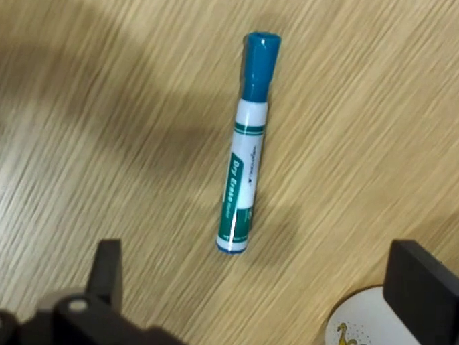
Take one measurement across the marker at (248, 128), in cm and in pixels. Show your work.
Physical span ≈ 12.7 cm
Opposite edges: (228, 253), (264, 33)
Span in pixels = √((264 − 228)² + (253 − 33)²) = 223 px
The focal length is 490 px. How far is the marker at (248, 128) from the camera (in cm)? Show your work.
Depth = focal length × physical span ÷ span in pixels = 490 × 12.7 ÷ 223 = 27.9 cm
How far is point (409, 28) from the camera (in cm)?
26.7
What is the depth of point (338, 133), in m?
0.29
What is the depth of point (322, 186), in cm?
30.7
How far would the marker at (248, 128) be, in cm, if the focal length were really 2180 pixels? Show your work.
Depth = focal length × physical span ÷ span in pixels = 2180 × 12.7 ÷ 223 = 124.2 cm
